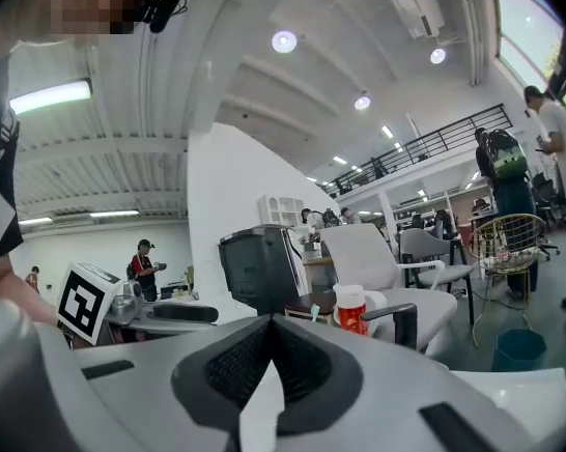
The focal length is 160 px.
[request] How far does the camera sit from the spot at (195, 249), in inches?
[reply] 52
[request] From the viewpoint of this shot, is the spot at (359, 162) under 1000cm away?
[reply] Yep
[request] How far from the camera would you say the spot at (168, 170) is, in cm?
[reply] 232
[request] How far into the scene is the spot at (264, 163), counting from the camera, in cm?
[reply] 315
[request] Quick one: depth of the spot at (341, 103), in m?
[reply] 4.85
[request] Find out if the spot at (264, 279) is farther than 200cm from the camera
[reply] Nope
